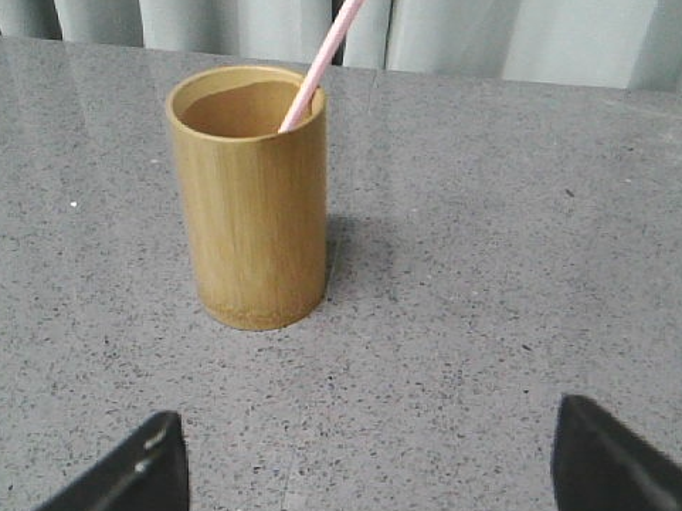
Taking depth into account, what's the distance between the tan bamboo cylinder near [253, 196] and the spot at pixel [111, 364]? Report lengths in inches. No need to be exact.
5 inches.
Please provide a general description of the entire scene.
A tan, wooden-looking cylindrical cup stands on a speckled grey surface, with a thin pale pink stick leaning out of it. Pale, vertically ridged material is visible along the far edge of the surface. Two dark, blurred gripper fingers appear at the lower corners of the photo.
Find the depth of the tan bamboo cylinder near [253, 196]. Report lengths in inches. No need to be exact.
14 inches.
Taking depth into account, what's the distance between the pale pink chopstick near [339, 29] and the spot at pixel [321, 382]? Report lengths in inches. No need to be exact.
7 inches.
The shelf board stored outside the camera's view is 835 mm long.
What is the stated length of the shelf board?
The shelf board is stated to be 835 mm long.
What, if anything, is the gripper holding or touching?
Nothing visible
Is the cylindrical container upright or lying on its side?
The cylindrical container is upright.
